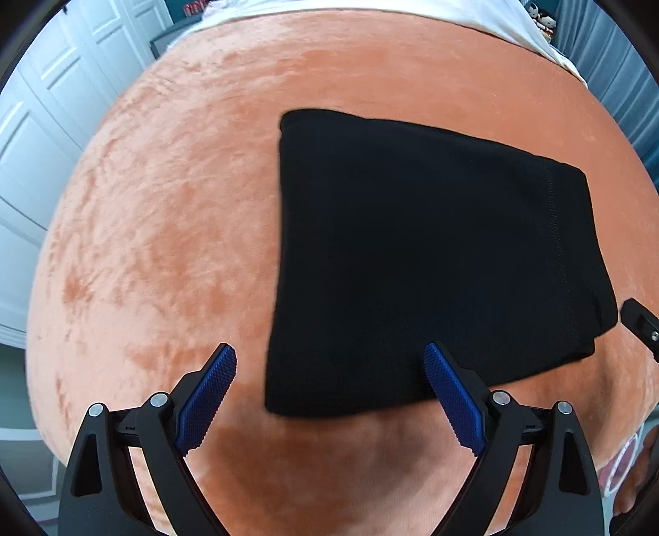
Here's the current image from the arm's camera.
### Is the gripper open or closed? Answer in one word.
Open

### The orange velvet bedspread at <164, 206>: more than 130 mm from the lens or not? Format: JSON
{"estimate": true}

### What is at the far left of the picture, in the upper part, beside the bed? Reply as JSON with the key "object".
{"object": "white panelled door"}

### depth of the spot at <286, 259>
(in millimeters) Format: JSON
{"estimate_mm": 185}

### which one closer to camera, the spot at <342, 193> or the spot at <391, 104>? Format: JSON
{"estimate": "spot at <342, 193>"}

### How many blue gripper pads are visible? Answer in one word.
Two

